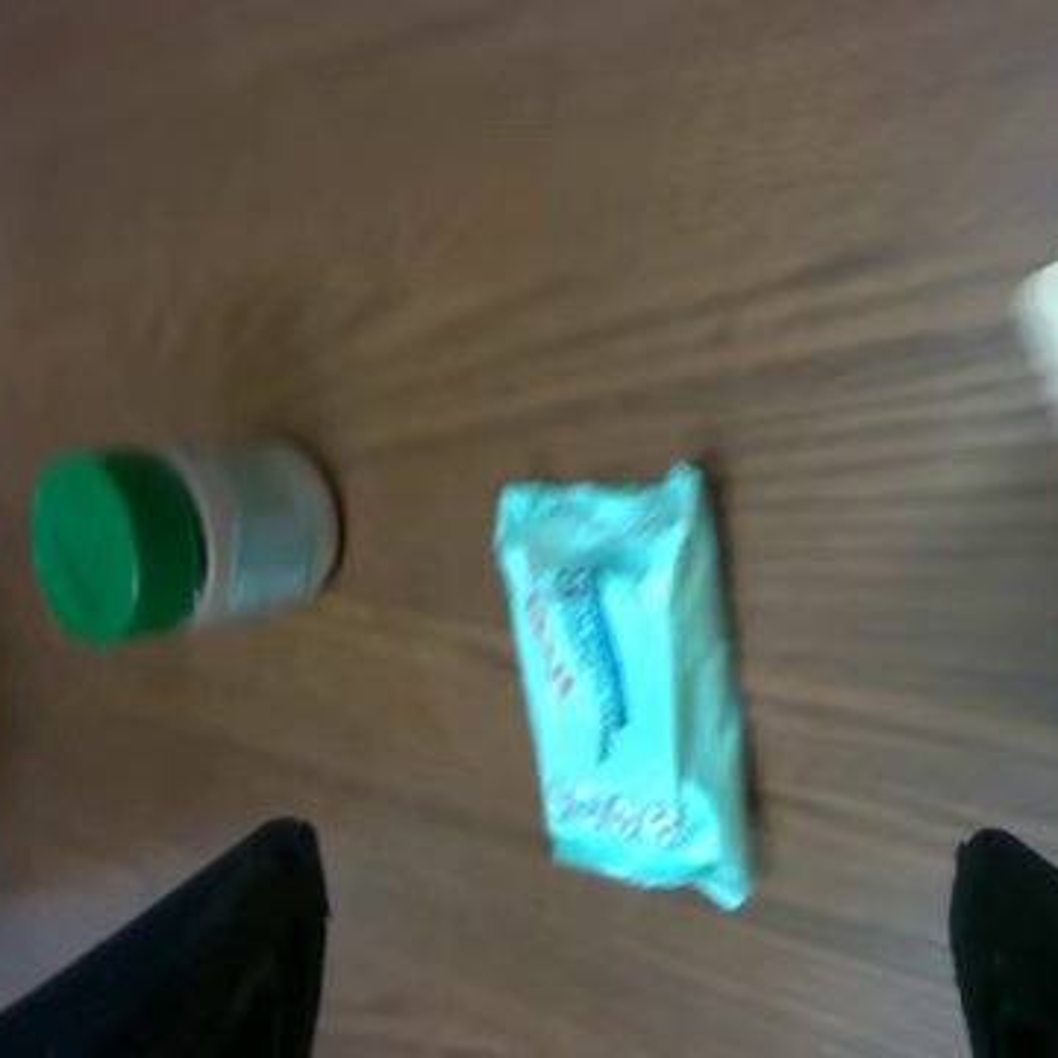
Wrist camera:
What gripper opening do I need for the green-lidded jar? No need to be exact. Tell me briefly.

The green-lidded jar: about 6 cm.

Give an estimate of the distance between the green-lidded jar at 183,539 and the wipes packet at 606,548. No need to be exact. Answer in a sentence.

It comes to 15 cm.

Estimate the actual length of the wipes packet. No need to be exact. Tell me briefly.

Around 12 cm, longest side.

